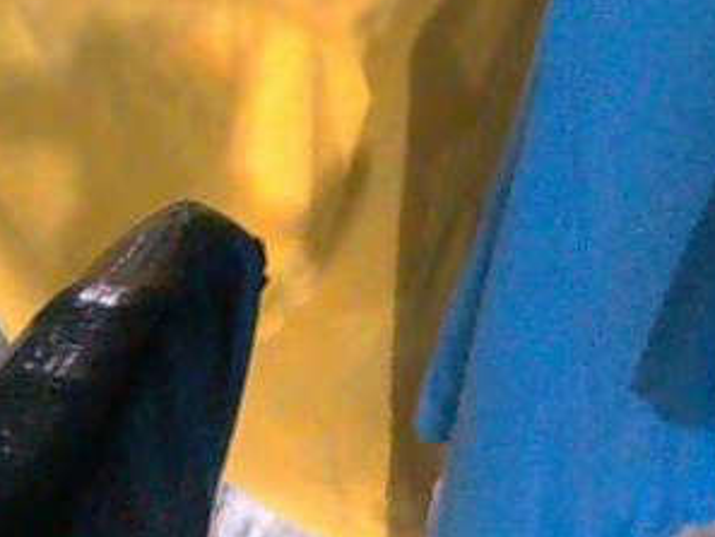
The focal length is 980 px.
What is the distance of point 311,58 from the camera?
13.07 inches

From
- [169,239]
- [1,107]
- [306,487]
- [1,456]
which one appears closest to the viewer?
[1,456]

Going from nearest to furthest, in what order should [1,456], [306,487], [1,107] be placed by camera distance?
[1,456] < [1,107] < [306,487]

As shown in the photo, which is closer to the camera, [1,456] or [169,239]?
[1,456]

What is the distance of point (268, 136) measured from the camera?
345 millimetres

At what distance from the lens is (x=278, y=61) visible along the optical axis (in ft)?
1.081

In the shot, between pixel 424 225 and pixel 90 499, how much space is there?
0.343m

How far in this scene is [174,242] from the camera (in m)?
0.088

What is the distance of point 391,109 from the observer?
1.163ft

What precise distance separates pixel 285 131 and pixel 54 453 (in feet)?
0.935

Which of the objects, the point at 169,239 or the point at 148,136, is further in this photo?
the point at 148,136

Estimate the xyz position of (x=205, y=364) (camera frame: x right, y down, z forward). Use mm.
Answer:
(-13, 8, 86)

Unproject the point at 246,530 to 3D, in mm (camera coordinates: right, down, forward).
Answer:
(-93, 228, 878)

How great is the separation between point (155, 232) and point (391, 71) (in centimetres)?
26.4

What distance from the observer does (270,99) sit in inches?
13.28

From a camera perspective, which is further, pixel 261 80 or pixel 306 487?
pixel 306 487

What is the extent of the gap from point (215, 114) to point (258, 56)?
0.024m

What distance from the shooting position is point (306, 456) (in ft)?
1.617

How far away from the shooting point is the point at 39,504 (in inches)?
2.54

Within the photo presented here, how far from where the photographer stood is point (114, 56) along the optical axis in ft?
0.987

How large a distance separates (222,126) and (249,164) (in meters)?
0.019

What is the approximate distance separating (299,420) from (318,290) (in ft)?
0.294

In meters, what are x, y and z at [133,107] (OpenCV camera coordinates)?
(-0.068, -0.050, 0.313)
